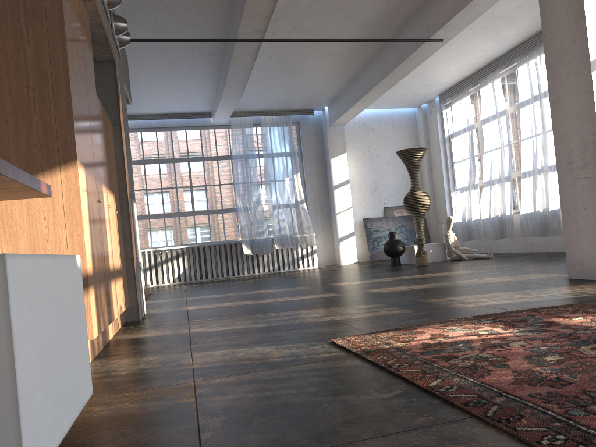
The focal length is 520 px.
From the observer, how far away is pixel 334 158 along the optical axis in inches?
512

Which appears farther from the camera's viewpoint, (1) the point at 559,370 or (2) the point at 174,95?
(2) the point at 174,95

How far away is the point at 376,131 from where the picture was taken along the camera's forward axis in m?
13.7

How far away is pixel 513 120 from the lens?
34.8 feet

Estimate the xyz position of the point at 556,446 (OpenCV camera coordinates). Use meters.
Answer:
(0.63, 0.56, 1.37)

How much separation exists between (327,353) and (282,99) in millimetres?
9780

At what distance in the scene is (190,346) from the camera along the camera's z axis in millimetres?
3492

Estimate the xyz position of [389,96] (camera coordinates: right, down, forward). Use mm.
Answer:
(1689, -3345, 12506)

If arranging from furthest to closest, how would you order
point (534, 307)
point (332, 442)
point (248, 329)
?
point (248, 329)
point (534, 307)
point (332, 442)

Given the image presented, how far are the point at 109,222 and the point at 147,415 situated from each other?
273 centimetres

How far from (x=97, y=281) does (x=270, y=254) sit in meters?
9.02

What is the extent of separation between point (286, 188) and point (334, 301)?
25.1ft

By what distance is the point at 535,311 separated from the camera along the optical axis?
3.40m

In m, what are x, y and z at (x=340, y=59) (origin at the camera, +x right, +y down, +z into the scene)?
(0.37, -3.26, 9.60)

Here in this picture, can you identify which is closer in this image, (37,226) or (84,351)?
(84,351)

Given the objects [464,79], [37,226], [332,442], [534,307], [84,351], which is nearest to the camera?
[332,442]

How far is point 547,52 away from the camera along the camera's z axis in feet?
17.1

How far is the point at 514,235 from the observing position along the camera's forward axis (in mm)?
10753

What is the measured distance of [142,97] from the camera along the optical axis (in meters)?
10.6

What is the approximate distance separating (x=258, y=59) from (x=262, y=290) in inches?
167

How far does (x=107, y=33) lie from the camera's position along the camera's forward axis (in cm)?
469

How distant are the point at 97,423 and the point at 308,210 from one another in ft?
36.8
